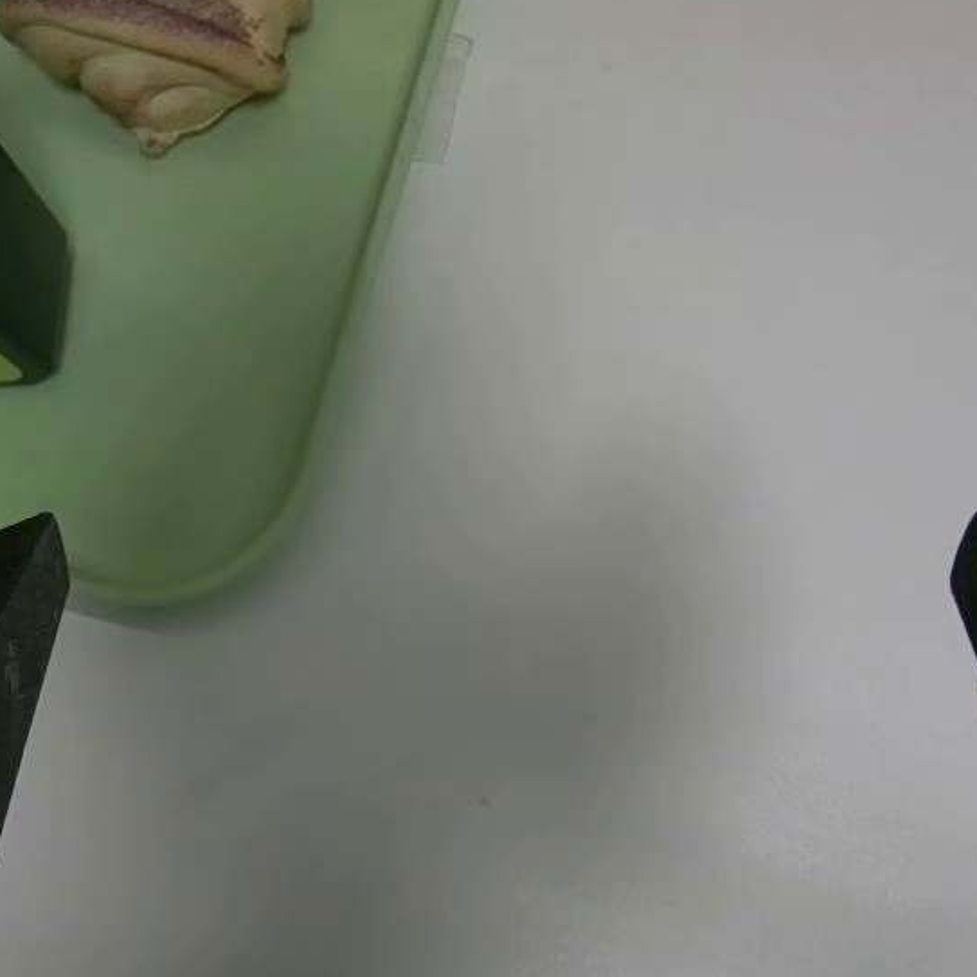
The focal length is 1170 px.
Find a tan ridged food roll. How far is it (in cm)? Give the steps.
Location: (159, 24)
Edges: (26, 51), (283, 51)
Size in the image = 283 - 26 = 257 px
True size ≈ 5.1 cm
Depth = focal length * true size / size in the image = 1170 * 5.1 / 257 = 23.2 cm
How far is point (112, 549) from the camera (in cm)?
24.0
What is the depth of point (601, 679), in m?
0.230
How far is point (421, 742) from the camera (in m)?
0.231
